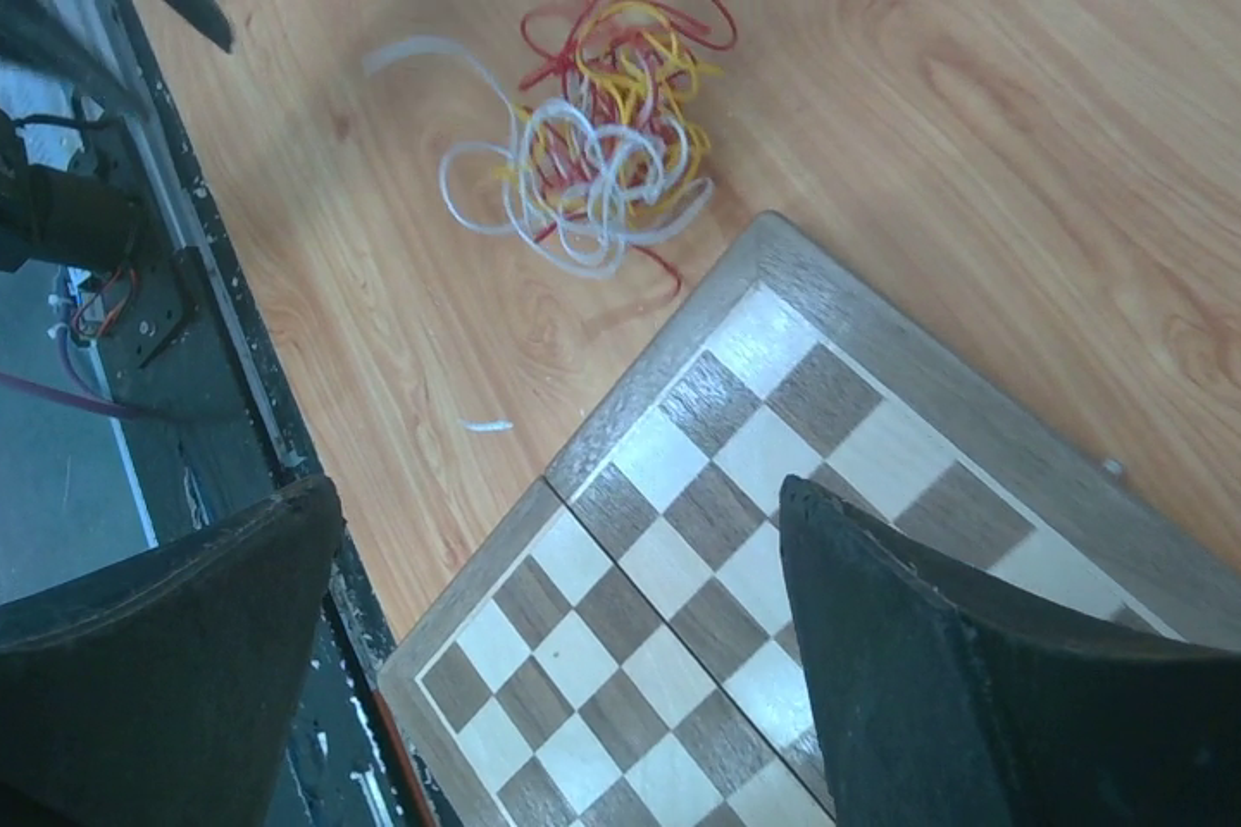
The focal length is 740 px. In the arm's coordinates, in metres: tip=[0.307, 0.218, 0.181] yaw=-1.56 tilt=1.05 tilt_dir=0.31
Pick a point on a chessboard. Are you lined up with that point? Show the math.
Chessboard: at (595, 681)
Spot straight below the gripper: (746, 490)
Offset right in the image ~ -0.067 m
Offset up in the image ~ -0.078 m
Image right, in the arm's axes = (cos(yaw), sin(yaw)) = (cos(-1.56), sin(-1.56)) = (0.011, -1.000)
Image up, in the arm's axes = (-sin(yaw), cos(yaw)) = (1.000, 0.011)
Move = offset right * image right + offset up * image up = -0.067 * (0.011, -1.000) + (-0.078) * (1.000, 0.011) = (-0.079, 0.066) m
New position = tip + move = (0.307, 0.218) + (-0.079, 0.066) = (0.228, 0.284) m
Distance to move = sqrt((-0.079)**2 + 0.066**2) = 0.103 m
Lined up (within 0.02 m)? 0.103 >= 0.02, so no
